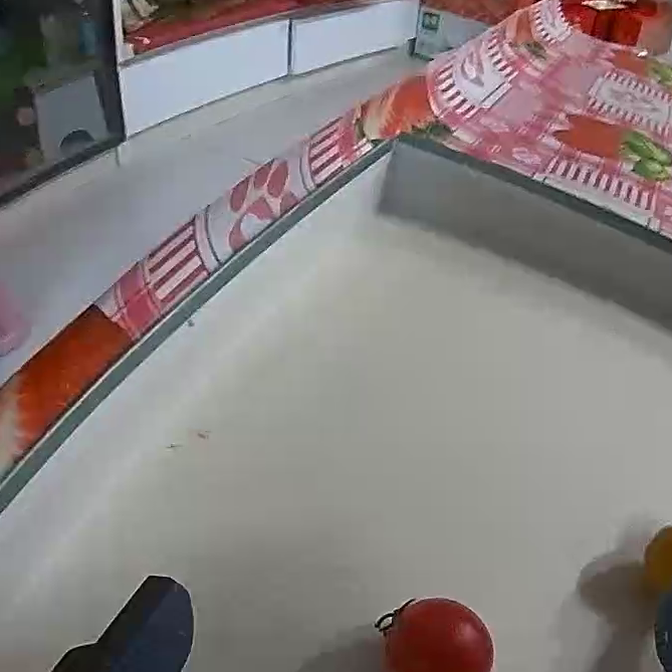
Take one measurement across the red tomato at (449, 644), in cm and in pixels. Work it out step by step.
Real size: about 2.4 cm
Opposite edges: (386, 659), (490, 635)
Size in the image = sqrt((490 - 386)^2 + (659 - 635)^2) = 107 px
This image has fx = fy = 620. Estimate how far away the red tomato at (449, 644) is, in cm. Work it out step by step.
Distance from the camera = focal length * real size / size in the image = 620 * 2.4 / 107 = 13.9 cm
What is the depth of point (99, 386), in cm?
14.4
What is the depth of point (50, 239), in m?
1.064
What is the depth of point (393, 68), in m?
1.796
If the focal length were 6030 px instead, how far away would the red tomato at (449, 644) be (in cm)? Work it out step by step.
Distance from the camera = focal length * real size / size in the image = 6030 * 2.4 / 107 = 135.3 cm
